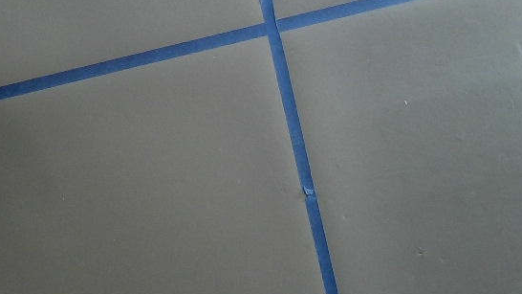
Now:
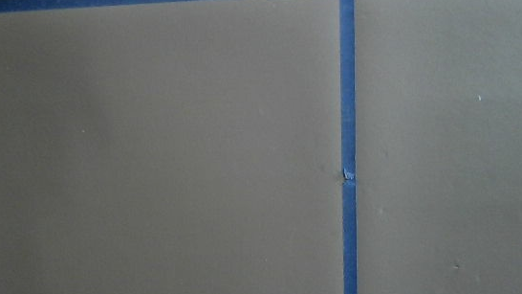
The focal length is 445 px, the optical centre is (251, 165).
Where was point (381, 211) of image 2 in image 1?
[344, 217]
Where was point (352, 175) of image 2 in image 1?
[311, 191]
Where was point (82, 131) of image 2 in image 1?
[62, 198]
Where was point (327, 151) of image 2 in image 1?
[285, 174]
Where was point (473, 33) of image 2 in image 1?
[388, 49]
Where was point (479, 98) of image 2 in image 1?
[406, 102]
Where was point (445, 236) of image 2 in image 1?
[405, 228]
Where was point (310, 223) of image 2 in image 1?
[283, 241]
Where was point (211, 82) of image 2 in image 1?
[171, 133]
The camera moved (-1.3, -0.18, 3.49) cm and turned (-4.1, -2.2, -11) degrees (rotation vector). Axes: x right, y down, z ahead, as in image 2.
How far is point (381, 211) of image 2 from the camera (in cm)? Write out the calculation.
In image 1: (344, 217)
Lens distortion: small
Without the rotation = (344, 217) rotated by (4.1, 2.2, 11) degrees = (353, 204)
Shift in x = 353 - 381 = -28 px
Pixels from centre = 353 - 251 = 102 px
Depth = (focal length * move right - pixels from centre * move ahead) / shift = (445 * (-1.3) - 102 * 3.49) / (-28) = (-578.5 - 355.98) / (-28) = -934.48 / (-28) = 33.4 cm
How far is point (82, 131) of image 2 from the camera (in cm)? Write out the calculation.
In image 1: (62, 198)
Lens distortion: small
Without the rotation = (62, 198) rotated by (4.1, 2.2, 11) degrees = (82, 132)
Shift in y = 132 - 131 = 1 px, too small to triangulate
Depth: about 33.4 cm
